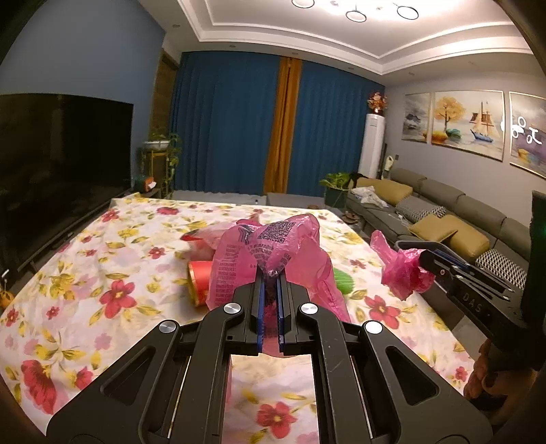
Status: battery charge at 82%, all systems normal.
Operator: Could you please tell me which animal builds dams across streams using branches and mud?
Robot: Beavers build dams out of branches and mud.
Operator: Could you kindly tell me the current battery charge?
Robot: 82%
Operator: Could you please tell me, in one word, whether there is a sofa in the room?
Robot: Yes
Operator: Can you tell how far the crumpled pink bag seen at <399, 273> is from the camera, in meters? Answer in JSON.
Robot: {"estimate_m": 0.20}
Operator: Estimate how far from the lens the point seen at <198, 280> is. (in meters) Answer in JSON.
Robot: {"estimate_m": 0.25}
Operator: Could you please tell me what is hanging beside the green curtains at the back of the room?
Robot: The curtains are blue, with an orange-brown one between them.
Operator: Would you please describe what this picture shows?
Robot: A black gripper is over a flower-patterned table with crumpled pink material on it, in a living room with a sofa, curtains and framed pictures.
